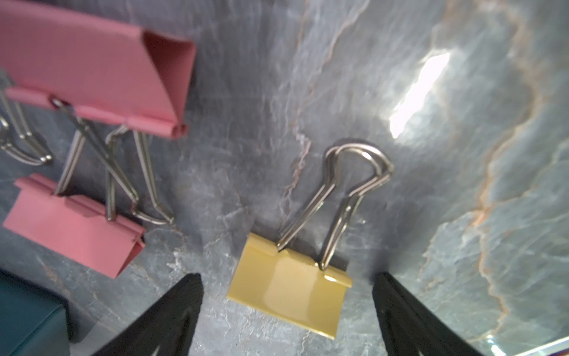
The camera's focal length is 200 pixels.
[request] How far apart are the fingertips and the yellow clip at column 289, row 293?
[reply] Around 9 millimeters.
